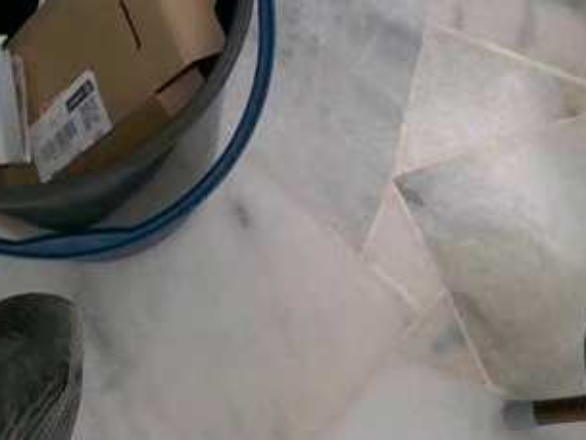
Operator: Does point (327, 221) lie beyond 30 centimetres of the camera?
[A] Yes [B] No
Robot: A
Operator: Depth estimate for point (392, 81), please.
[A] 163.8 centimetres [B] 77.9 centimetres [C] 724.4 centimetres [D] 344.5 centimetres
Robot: B
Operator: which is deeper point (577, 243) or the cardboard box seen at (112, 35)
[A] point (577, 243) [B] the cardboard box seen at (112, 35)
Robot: A
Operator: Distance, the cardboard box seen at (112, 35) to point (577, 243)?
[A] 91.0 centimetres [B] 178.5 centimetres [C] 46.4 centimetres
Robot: C
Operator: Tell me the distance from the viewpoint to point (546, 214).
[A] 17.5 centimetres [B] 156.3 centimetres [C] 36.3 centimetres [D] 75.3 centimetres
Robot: D
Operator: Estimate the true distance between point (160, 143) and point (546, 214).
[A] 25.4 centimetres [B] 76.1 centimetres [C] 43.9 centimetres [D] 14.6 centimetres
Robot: C
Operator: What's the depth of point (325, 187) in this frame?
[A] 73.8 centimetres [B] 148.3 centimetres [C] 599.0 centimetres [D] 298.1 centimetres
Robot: A
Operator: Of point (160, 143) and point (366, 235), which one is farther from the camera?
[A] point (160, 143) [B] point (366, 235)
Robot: B
